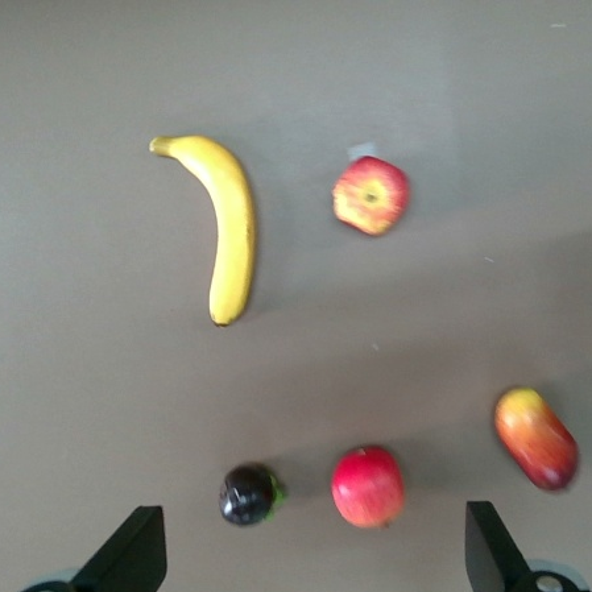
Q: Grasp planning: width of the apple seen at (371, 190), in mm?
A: 62 mm
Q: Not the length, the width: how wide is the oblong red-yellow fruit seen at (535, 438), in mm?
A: 59 mm
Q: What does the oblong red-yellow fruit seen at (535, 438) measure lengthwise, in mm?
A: 112 mm
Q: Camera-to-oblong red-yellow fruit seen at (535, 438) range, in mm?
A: 517 mm
